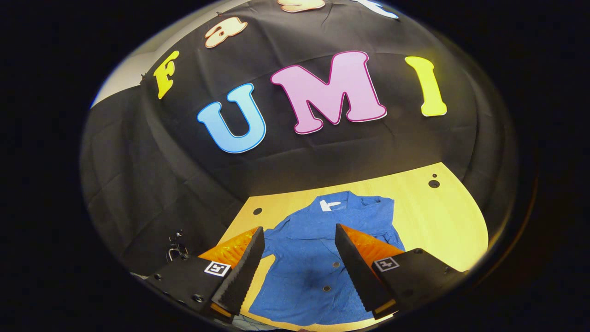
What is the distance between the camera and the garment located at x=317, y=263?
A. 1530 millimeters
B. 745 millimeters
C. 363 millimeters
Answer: C.
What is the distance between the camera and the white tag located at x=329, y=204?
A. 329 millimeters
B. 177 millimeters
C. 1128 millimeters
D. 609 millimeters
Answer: D.
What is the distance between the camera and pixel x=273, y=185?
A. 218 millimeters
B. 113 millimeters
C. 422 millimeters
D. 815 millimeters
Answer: D.
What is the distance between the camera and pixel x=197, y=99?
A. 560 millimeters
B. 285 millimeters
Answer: A.
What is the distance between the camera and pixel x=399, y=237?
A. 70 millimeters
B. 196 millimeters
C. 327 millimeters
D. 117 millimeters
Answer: C.
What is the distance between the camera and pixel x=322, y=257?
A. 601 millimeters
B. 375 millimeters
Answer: B.
